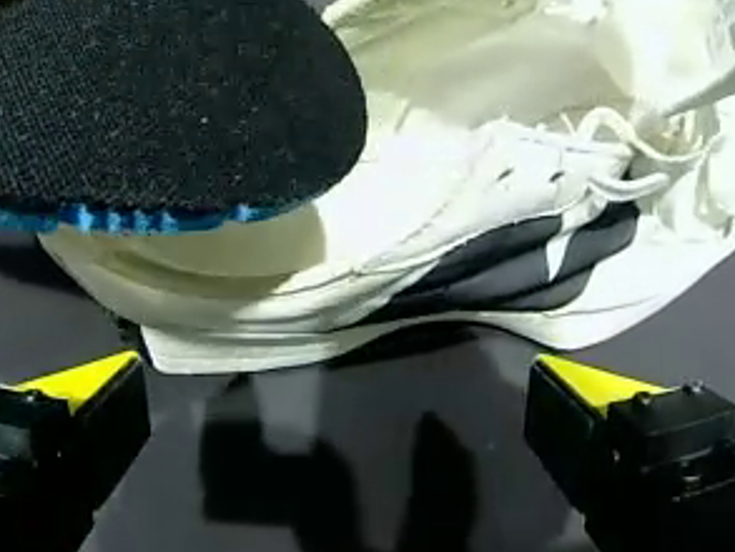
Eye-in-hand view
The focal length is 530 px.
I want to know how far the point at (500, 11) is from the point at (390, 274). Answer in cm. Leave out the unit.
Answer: 7.7
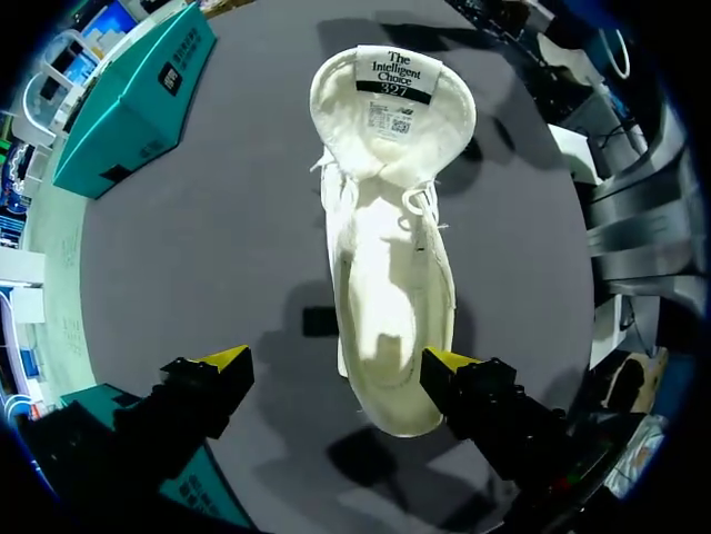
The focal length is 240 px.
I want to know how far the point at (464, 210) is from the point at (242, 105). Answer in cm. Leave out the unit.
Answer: 33.2
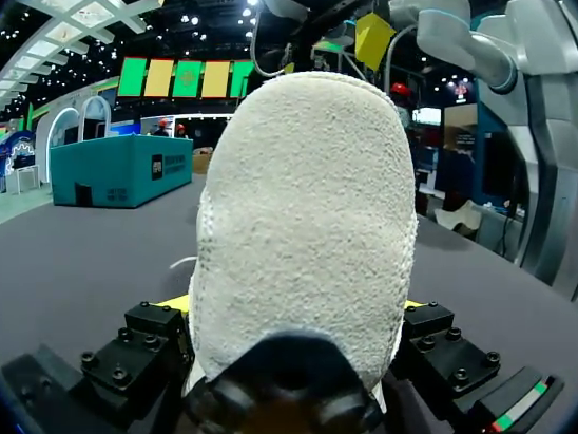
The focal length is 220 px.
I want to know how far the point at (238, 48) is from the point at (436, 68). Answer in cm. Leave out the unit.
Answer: 476.6
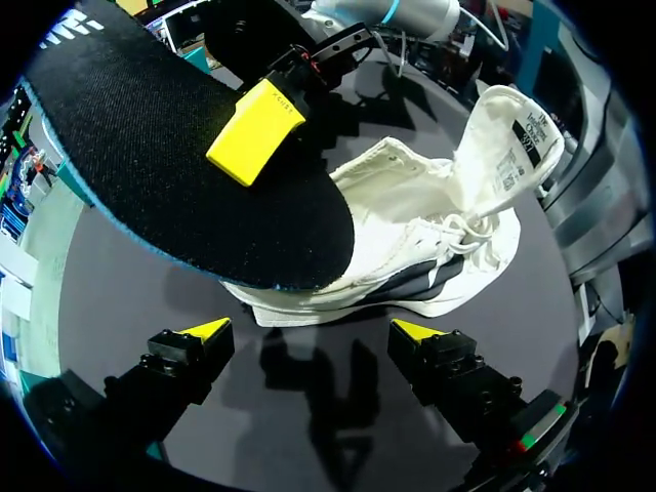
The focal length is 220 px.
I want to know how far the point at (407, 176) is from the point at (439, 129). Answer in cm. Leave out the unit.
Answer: 27.6
